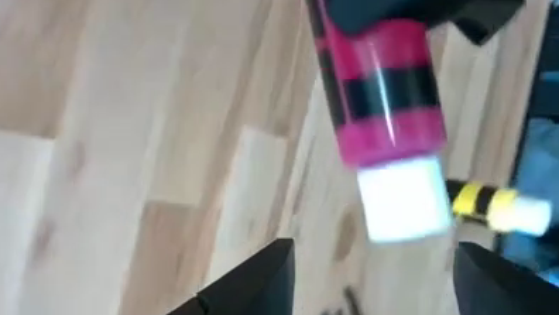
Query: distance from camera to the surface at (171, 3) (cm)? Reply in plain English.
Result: From where the picture was taken, the surface at (171, 3) is about 23.0 cm away.
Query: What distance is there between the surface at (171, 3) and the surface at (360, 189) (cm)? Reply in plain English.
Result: The surface at (360, 189) lies at a distance from the surface at (171, 3) of about 14.2 cm.
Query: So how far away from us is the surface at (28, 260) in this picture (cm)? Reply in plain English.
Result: As far as I can tell, the surface at (28, 260) is 20.4 cm from the camera.
